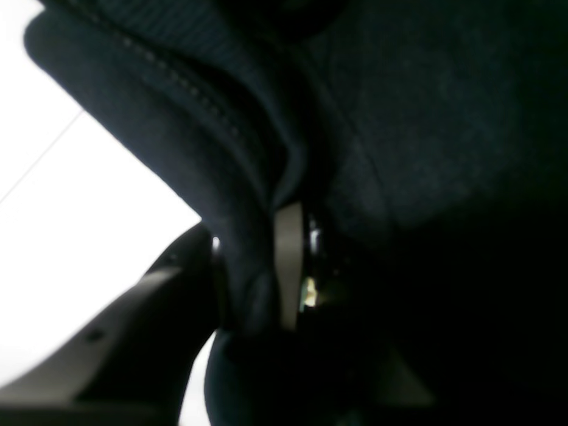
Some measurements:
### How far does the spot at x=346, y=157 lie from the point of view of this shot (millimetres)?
About 96 millimetres

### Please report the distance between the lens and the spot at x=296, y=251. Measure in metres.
About 0.091 metres

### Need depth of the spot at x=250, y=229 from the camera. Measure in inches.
About 3.5 inches

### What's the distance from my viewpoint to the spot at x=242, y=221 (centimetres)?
About 8.9 centimetres

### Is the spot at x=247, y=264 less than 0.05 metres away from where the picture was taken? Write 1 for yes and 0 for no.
0

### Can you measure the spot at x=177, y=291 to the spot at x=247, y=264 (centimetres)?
About 2.3 centimetres

